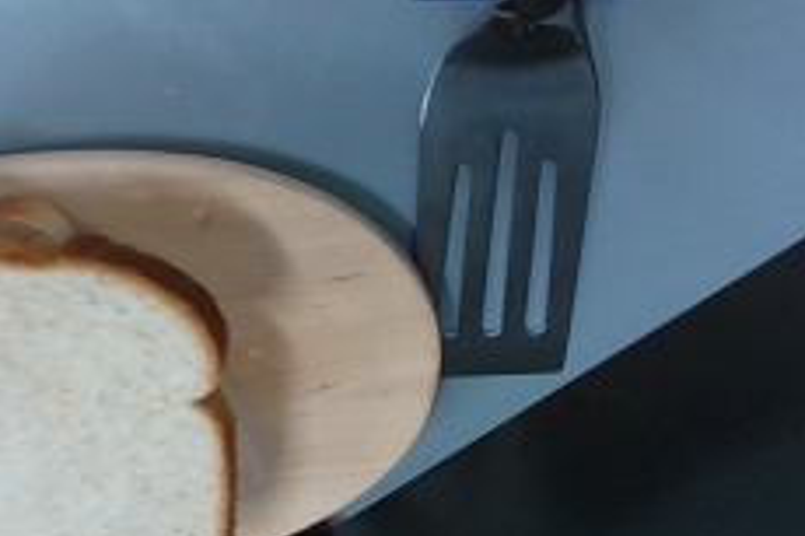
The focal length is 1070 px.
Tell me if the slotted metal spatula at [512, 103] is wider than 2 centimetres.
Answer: yep
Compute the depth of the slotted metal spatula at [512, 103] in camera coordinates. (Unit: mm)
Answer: 251
